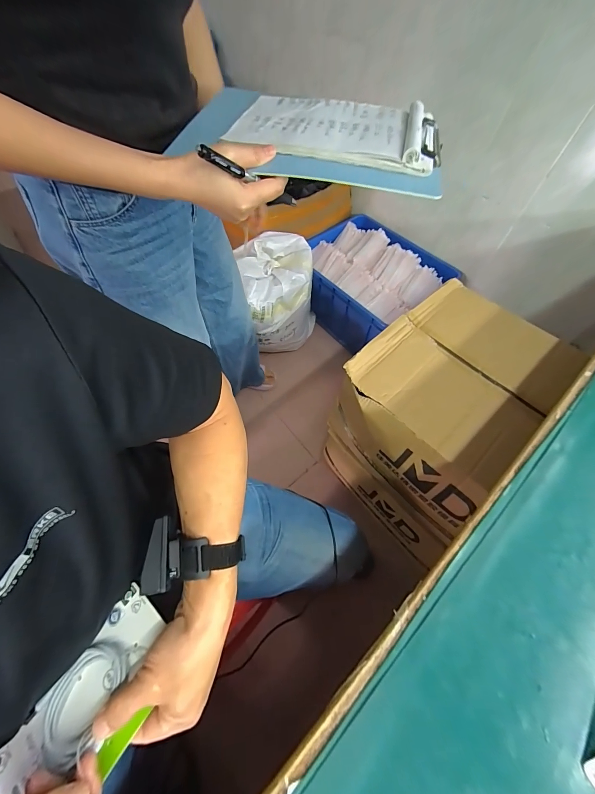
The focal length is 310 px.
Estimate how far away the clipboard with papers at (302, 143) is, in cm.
38.1
